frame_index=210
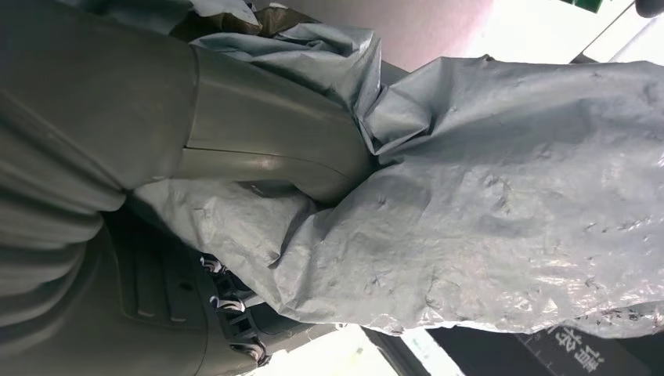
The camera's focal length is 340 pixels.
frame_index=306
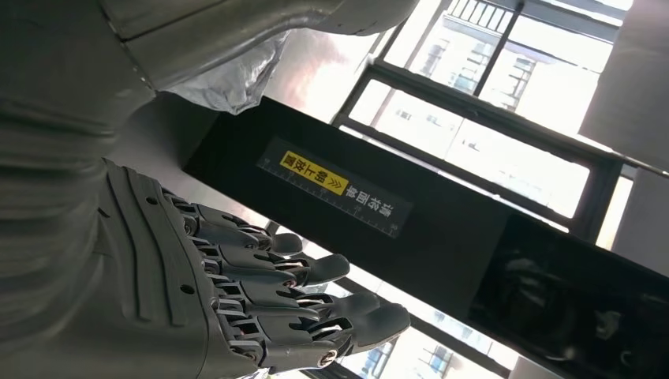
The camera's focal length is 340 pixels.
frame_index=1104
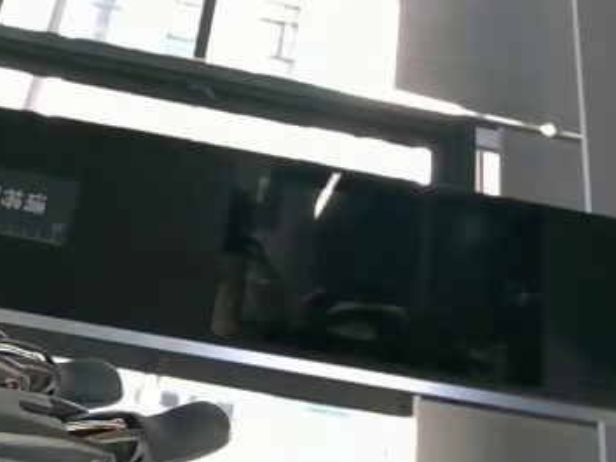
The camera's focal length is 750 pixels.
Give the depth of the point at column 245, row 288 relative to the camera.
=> Roughly 518 millimetres.
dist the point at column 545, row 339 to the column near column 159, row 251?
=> Roughly 287 millimetres.
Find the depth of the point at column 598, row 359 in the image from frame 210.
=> Roughly 243 millimetres.
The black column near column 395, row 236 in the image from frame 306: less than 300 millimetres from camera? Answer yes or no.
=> No.
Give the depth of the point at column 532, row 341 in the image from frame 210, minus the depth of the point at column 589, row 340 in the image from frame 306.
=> -114 millimetres.
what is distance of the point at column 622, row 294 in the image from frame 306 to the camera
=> Roughly 381 millimetres.
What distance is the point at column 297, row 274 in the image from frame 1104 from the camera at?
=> Roughly 533 millimetres.
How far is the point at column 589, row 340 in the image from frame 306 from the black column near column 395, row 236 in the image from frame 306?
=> Roughly 241 millimetres.
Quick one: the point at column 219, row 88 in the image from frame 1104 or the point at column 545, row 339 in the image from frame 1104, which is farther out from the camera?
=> The point at column 219, row 88 in the image from frame 1104.
